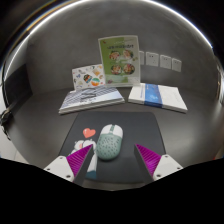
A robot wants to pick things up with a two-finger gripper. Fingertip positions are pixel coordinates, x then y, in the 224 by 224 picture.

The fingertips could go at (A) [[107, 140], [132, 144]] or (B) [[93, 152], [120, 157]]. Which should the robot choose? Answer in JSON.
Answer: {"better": "B", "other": "finger_hits_object"}

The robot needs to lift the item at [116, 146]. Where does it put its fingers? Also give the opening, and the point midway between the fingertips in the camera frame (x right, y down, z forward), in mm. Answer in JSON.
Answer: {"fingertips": [[95, 140], [125, 144]], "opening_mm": 80, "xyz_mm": [-5, 82, 221]}

